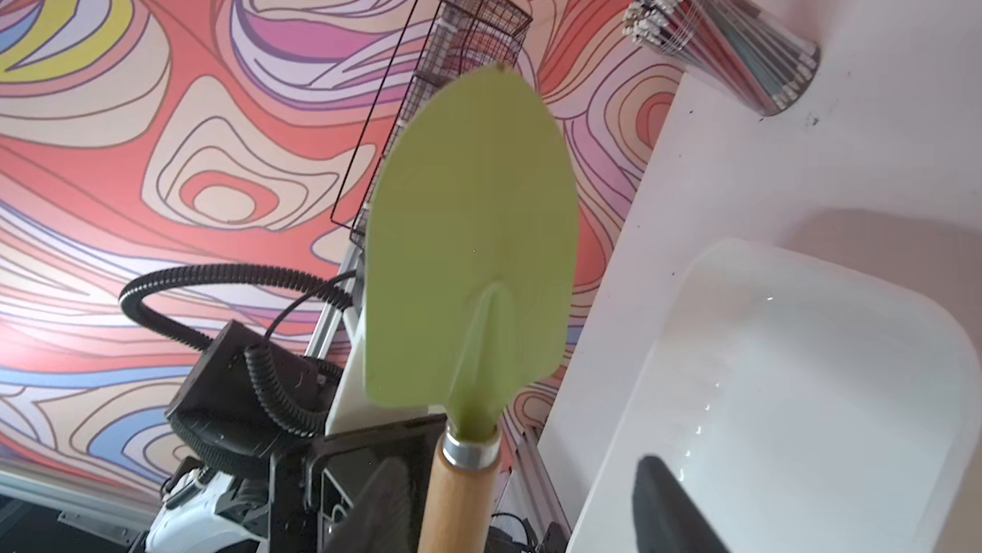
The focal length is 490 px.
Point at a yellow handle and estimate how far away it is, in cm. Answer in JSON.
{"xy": [448, 534], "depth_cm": 15.0}
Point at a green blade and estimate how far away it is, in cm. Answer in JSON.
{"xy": [476, 209], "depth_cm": 14.2}
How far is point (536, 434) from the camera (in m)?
0.801
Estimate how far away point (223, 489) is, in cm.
37.6
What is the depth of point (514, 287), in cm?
15.1
